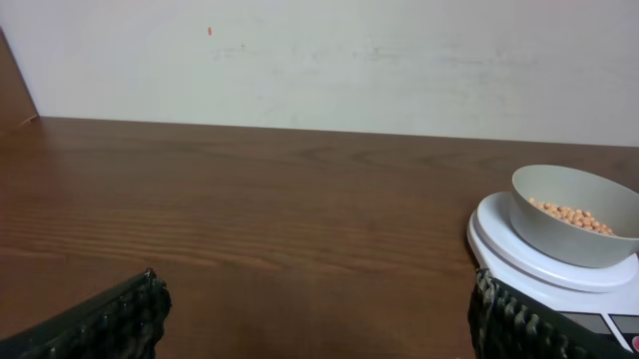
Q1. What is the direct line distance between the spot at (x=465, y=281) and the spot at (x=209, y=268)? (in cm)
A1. 23.9 cm

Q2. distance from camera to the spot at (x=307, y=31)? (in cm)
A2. 53.6 cm

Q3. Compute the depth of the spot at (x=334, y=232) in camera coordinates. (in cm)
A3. 34.9 cm

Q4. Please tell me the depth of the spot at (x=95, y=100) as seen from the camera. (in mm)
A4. 606 mm

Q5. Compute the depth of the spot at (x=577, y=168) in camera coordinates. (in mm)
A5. 505 mm

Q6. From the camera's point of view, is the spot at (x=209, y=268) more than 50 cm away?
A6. no

